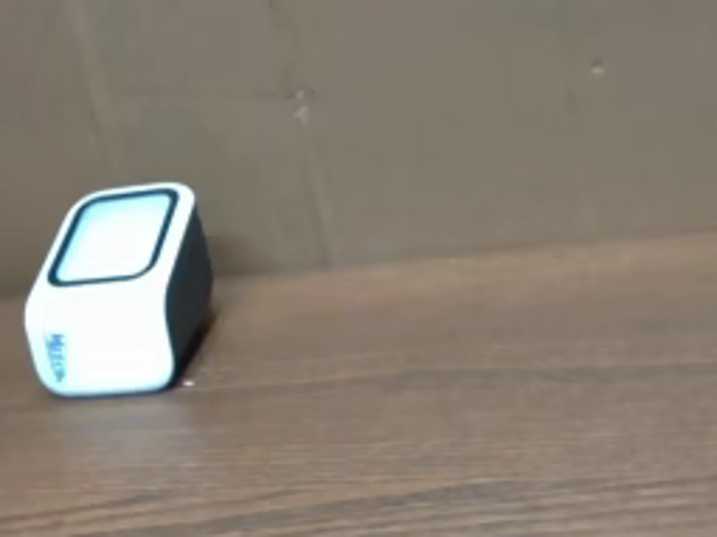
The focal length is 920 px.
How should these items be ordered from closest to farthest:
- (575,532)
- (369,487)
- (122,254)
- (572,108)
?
1. (575,532)
2. (369,487)
3. (122,254)
4. (572,108)

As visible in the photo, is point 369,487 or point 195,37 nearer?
point 369,487

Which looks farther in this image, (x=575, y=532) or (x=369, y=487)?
(x=369, y=487)

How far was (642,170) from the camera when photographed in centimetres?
59.1

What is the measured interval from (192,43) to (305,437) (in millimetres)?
293

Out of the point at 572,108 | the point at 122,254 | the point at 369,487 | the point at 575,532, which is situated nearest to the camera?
the point at 575,532

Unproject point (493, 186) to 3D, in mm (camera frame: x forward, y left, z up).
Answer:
(616, -90, 54)

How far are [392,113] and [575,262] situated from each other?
0.154m

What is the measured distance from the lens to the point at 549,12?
0.565 m

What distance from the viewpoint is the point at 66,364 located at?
0.533 m

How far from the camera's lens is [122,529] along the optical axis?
1.368ft

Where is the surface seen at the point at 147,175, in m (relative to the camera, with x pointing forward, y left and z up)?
(0.662, 0.152, 0.067)

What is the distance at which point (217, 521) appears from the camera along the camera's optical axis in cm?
41.1

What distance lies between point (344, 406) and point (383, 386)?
2.6cm

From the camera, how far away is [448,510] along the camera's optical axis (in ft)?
1.276

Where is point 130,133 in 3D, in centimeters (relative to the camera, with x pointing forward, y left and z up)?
(65.1, 16.2, 9.5)

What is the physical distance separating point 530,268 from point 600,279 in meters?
0.049

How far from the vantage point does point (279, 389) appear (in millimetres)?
513

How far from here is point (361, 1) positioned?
1.917ft

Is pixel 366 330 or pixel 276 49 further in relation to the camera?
pixel 276 49

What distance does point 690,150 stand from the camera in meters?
0.581

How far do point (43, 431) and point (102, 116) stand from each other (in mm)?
243

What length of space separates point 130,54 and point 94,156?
0.082 m
